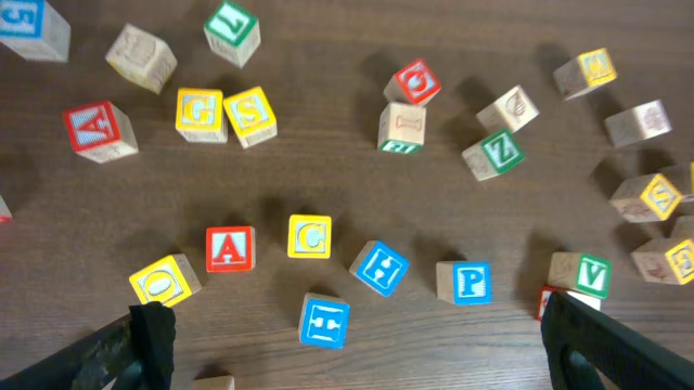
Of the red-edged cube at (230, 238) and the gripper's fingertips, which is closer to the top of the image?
the red-edged cube at (230, 238)
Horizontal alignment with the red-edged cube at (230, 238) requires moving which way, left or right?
left
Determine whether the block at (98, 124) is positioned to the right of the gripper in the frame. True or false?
false
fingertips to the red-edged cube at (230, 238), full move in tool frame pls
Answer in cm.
left 8.0 centimetres; down 6.1 centimetres; forward 13.3 centimetres
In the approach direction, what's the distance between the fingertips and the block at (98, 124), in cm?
16.4 centimetres
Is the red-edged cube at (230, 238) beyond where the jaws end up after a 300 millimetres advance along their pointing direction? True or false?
false
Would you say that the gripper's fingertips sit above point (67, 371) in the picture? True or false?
true
